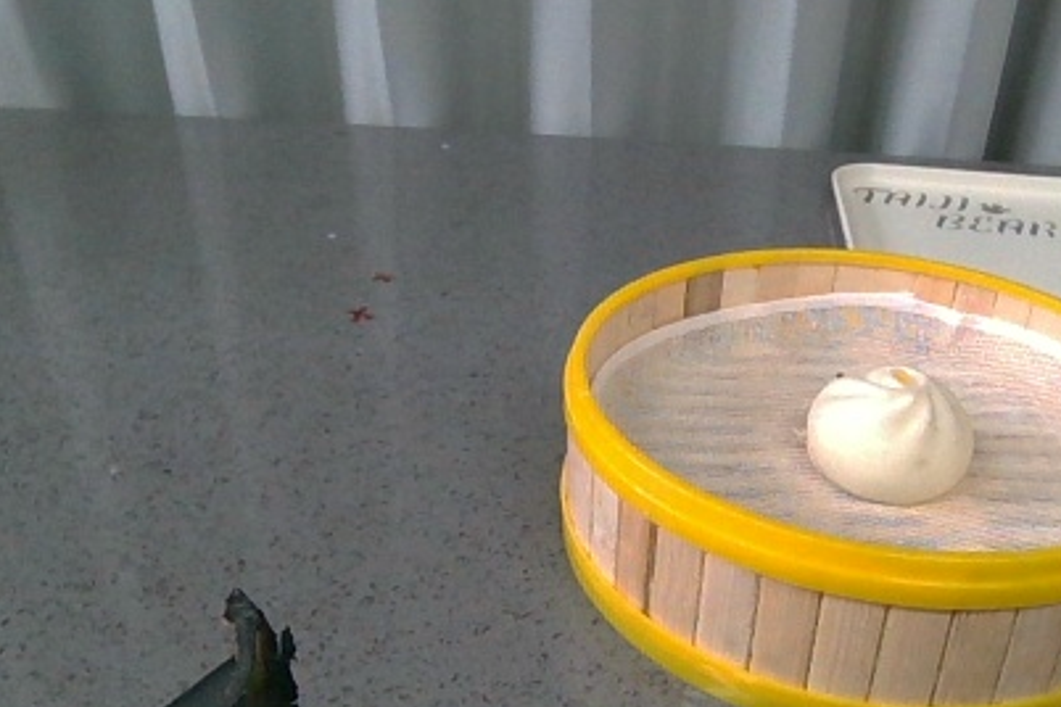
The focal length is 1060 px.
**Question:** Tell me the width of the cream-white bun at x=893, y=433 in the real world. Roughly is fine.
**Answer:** Approx. 6 cm

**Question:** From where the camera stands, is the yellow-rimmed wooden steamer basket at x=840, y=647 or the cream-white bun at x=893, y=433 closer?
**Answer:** The yellow-rimmed wooden steamer basket

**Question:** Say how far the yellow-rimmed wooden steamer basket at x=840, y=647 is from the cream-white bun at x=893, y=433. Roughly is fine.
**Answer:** Approx. 9 cm

